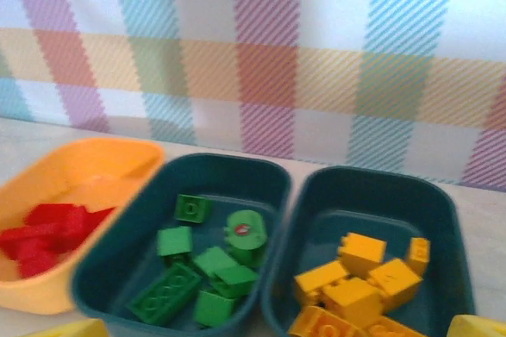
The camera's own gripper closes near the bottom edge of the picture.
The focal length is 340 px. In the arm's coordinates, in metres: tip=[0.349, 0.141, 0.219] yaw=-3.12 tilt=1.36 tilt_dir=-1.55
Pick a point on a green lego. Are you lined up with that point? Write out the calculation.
Green lego: at (167, 295)
Where the gripper would land if lowered straight down: below the image
Error right in the image ≈ -0.103 m
Error up in the image ≈ 0.153 m
Image right, in the arm's axes = (cos(yaw), sin(yaw)) = (cos(-3.12), sin(-3.12)) = (-1.000, -0.022)
Image up, in the arm's axes = (-sin(yaw), cos(yaw)) = (0.022, -1.000)
Move = error right · image right + error up · image up = -0.103 · (-1.000, -0.022) + 0.153 · (0.022, -1.000) = (0.106, -0.151) m
New position = tip + move = (0.349, 0.141) + (0.106, -0.151) = (0.455, -0.010) m
Distance to move = √(0.106² + (-0.151)²) = 0.184 m
Lined up (within 0.02 m)? 0.184 ≥ 0.02, so no
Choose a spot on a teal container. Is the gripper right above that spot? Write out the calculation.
Teal container: at (390, 207)
Where the gripper would land if lowered straight down: below the image
Error right in the image ≈ 0.144 m
Error up in the image ≈ 0.276 m
Image right, in the arm's axes = (cos(yaw), sin(yaw)) = (cos(-3.12), sin(-3.12)) = (-1.000, -0.022)
Image up, in the arm's axes = (-sin(yaw), cos(yaw)) = (0.022, -1.000)
Move = error right · image right + error up · image up = 0.144 · (-1.000, -0.022) + 0.276 · (0.022, -1.000) = (-0.138, -0.279) m
New position = tip + move = (0.349, 0.141) + (-0.138, -0.279) = (0.211, -0.138) m
Distance to move = √((-0.138)² + (-0.279)²) = 0.311 m
Lined up (within 0.02 m)? 0.311 ≥ 0.02, so no
